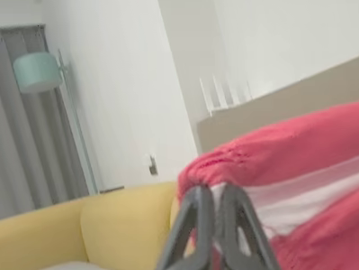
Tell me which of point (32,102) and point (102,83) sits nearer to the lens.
Point (102,83).
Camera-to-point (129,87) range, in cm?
235 centimeters.
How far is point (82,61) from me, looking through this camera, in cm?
296 centimeters.
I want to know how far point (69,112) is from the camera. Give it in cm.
351 centimeters.
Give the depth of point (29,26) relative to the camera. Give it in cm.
359 centimeters.
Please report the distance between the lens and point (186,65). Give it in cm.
188 centimeters.
